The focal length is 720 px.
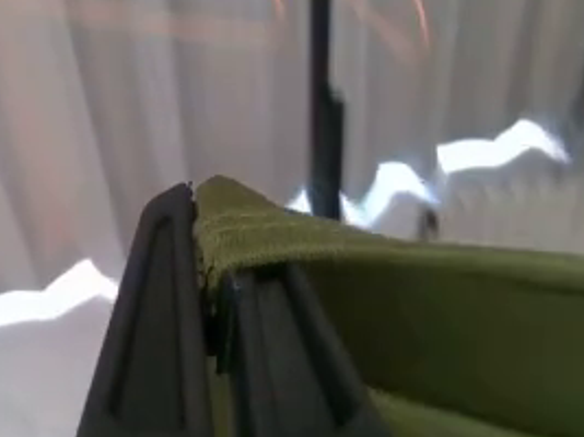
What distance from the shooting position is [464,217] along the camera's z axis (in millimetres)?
1073

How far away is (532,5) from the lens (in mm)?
1697

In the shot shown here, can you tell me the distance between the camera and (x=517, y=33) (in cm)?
172.6

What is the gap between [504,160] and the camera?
76.64 inches

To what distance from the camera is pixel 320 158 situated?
75.9 cm

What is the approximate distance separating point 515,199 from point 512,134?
888mm

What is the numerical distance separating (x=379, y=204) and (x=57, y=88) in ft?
2.803

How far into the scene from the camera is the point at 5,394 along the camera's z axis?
4.398ft

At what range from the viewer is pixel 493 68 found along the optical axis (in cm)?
175.6

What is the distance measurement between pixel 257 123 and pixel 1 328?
71.4 cm

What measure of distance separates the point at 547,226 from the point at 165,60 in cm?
69.2

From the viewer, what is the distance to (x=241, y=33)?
54.09 inches

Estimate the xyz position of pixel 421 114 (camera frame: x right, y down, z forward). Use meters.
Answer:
(0.280, -0.233, 1.696)

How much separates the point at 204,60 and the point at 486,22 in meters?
0.657

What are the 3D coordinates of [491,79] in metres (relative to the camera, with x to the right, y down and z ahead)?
(0.447, -0.321, 1.773)

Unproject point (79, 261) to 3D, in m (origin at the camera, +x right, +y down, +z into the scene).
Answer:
(-0.466, 0.095, 1.514)

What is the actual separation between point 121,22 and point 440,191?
3.006 feet

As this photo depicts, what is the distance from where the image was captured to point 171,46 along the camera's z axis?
1.292 meters
